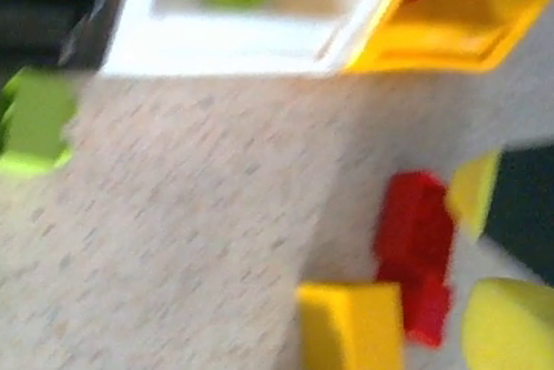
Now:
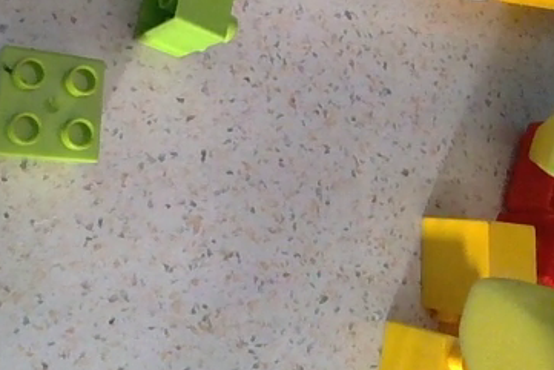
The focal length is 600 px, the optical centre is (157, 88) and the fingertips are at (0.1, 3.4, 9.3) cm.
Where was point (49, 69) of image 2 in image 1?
out of view
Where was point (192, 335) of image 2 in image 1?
out of view
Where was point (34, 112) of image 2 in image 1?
out of view
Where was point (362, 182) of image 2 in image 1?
[232, 260]
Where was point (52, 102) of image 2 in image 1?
out of view
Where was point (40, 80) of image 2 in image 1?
out of view
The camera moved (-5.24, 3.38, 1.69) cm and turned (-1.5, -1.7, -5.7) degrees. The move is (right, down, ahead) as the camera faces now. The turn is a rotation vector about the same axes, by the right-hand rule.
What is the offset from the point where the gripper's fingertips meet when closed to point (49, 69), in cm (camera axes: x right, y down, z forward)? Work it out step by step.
In image 1: out of view, so can't triangulate
Depth ≈ 17.7 cm
Right of the camera = (x - centre x) × depth / focal length = (49 - 157) × 17.7 / 600 = -3.2 cm
Down from the camera = (y - centre y) × depth / focal length = (69 - 88) × 17.7 / 600 = -0.6 cm
From the fingertips = (right, down, depth) - fingertips = (-3.2, -0.6, 17.7) - (0.1, 3.4, 9.3) = (-3.3, -4.0, 8.4) cm
Between the fingers? no
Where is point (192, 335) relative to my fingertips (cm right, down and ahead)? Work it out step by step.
In image 1: out of view, so can't triangulate
Depth ≈ 20.6 cm
Right of the camera = (x - centre x) × depth / focal length = (192 - 157) × 20.6 / 600 = 1.2 cm
Down from the camera = (y - centre y) × depth / focal length = (335 - 88) × 20.6 / 600 = 8.5 cm
From the fingertips = (right, down, depth) - fingertips = (1.2, 8.5, 20.6) - (0.1, 3.4, 9.3) = (1.1, 5.1, 11.3) cm
Between the fingers? no
